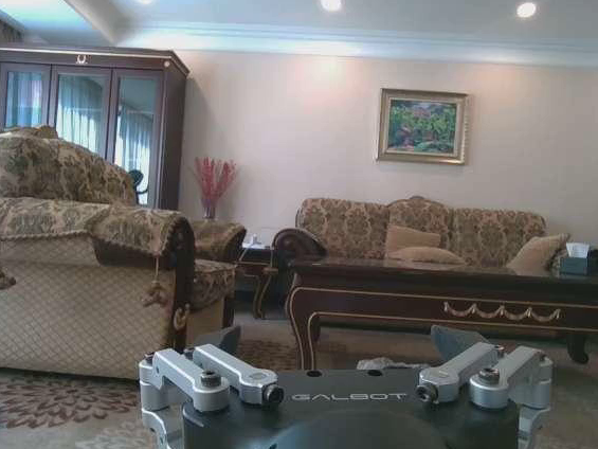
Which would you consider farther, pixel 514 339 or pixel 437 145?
pixel 437 145

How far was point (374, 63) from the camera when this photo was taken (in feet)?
12.57

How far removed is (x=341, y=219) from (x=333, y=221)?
64mm

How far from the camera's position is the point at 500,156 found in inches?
146.06

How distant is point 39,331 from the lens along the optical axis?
154.1 cm

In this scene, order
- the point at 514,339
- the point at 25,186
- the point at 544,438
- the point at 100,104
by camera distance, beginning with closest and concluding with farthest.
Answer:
the point at 544,438
the point at 25,186
the point at 514,339
the point at 100,104

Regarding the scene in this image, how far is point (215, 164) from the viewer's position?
12.696 ft

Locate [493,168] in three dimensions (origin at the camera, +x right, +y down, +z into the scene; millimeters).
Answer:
(1760, -500, 3709)

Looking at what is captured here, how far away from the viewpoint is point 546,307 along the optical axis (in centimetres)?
158.7

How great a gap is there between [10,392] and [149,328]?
0.51m

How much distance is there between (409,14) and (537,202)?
1.99 meters

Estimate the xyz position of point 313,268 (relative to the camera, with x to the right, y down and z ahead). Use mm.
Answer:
(60, 173, 1626)

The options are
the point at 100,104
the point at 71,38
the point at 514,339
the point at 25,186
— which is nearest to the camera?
the point at 25,186

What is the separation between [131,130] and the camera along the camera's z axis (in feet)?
11.73

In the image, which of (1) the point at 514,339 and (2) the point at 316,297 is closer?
(2) the point at 316,297

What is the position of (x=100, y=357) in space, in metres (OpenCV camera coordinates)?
(-0.717, 0.481, 1.509)

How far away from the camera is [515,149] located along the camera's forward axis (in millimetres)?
3702

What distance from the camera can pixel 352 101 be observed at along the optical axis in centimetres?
382.8

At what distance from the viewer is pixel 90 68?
3568 mm

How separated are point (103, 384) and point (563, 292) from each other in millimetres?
1807

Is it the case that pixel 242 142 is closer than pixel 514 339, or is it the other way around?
pixel 514 339

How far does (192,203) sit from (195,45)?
1480 millimetres

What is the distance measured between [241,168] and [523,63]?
273.4 centimetres
